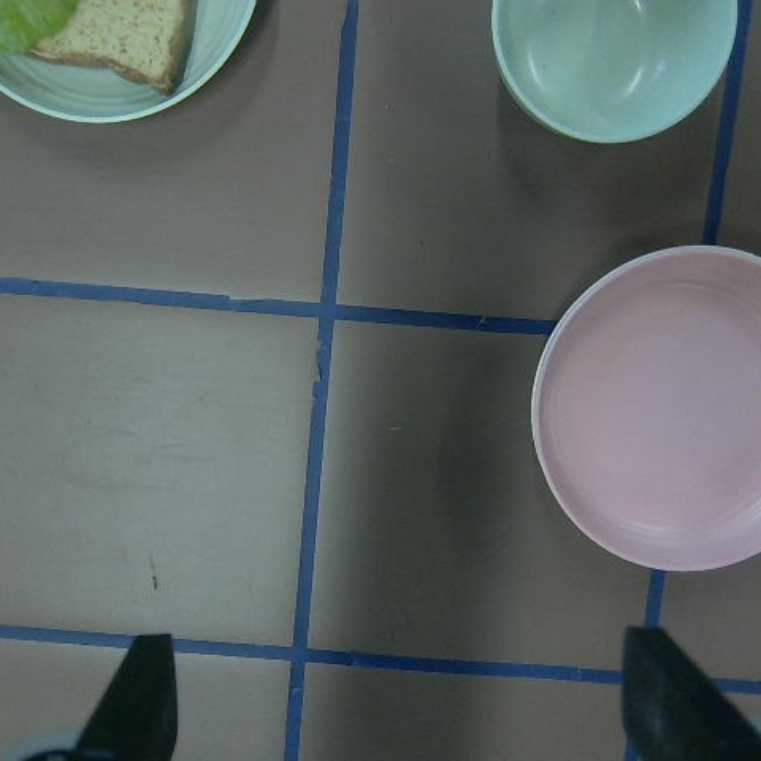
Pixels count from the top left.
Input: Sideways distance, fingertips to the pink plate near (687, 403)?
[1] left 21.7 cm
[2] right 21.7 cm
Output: 2
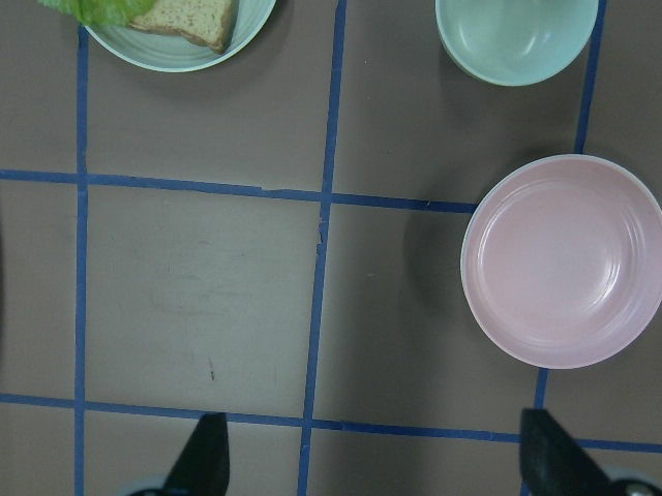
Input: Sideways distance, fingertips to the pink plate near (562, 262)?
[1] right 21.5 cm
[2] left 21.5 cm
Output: 1
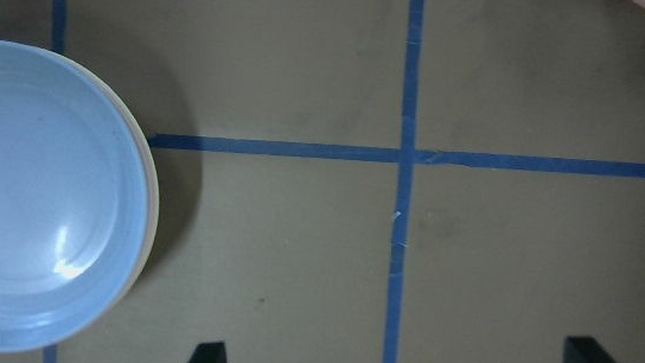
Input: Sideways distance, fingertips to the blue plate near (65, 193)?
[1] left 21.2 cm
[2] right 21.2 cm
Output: 1
